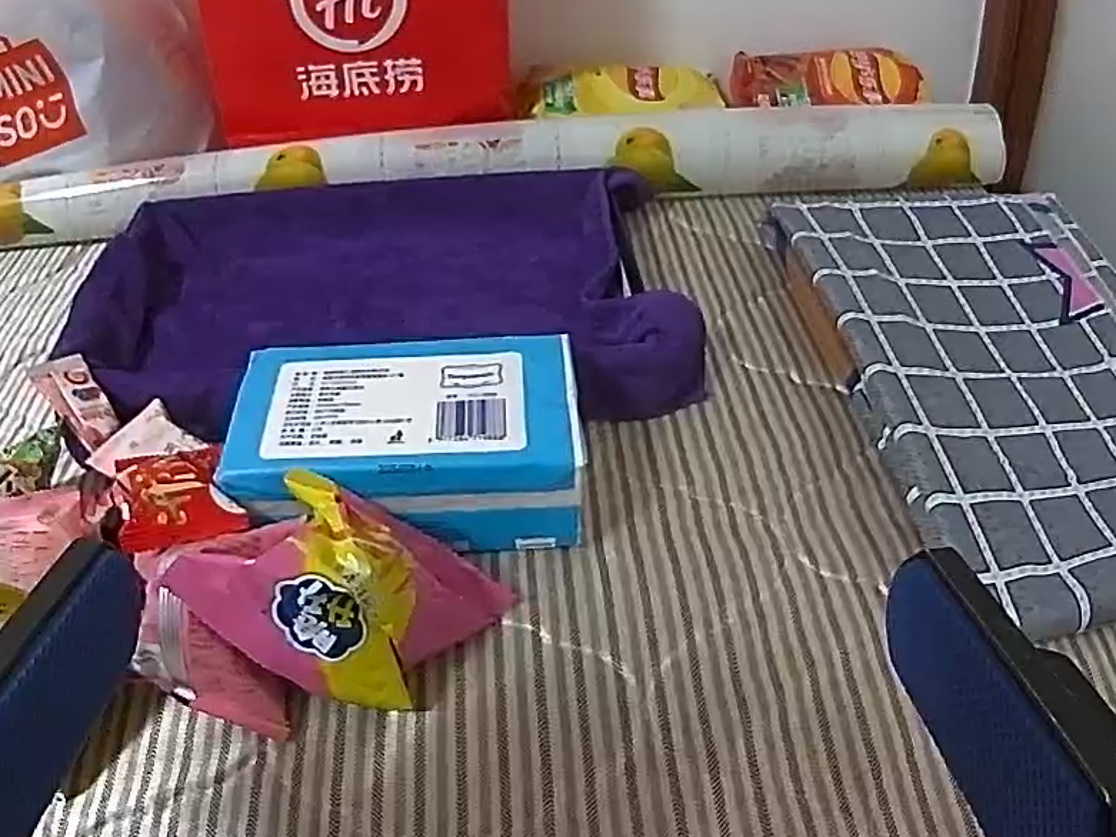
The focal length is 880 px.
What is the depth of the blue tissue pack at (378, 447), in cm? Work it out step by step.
True size ≈ 15.6 cm
Endpoints: (222, 453), (582, 441)
Size in the image = √((582 - 222)² + (453 - 441)²) = 360 px
Distance from the camera = focal length · true size / size in the image = 880 · 15.6 / 360 = 38.1 cm
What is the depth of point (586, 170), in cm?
60.8
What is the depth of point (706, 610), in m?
0.353
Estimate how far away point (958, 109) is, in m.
0.628
